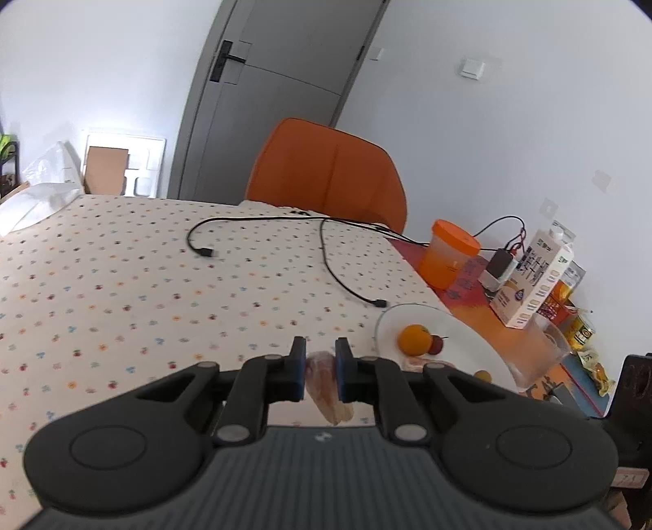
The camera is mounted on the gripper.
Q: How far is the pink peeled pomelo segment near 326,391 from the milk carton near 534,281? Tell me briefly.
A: The distance is about 52.4 cm.
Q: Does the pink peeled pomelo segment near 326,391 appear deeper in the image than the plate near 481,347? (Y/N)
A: N
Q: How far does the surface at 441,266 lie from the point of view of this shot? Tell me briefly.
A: About 52.3 cm.
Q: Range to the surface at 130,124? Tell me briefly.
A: Close to 120.4 cm.
